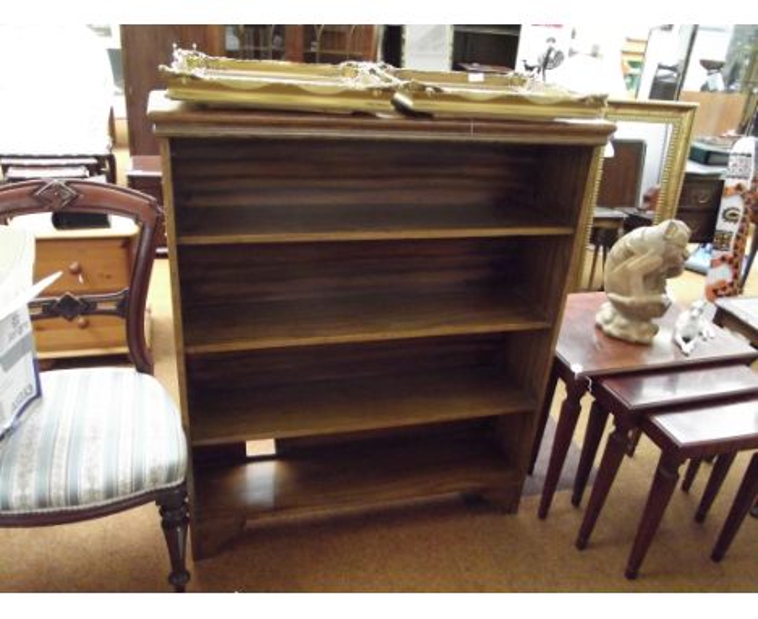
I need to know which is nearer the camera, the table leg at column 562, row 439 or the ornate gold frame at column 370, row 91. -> ornate gold frame
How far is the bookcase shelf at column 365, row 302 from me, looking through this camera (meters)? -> 1.894
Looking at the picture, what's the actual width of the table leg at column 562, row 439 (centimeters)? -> 3.8
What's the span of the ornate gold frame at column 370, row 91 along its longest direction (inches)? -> 33.0
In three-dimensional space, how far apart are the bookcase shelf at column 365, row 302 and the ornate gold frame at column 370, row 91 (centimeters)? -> 51.3
